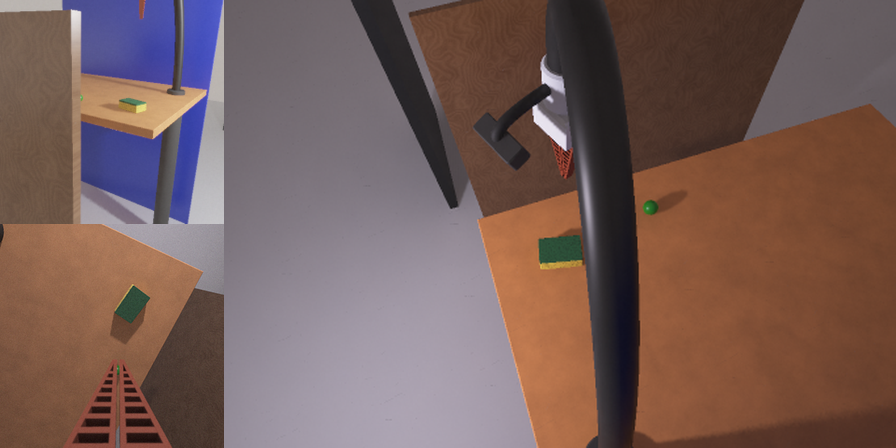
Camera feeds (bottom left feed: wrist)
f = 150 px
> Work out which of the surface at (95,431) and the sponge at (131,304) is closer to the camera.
The surface at (95,431)
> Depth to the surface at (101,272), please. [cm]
41.6 cm
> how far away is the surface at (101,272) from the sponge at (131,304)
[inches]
4.6 in
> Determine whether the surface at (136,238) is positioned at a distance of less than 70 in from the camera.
Yes
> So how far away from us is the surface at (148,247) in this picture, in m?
0.391 m
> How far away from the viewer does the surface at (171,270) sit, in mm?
412 mm
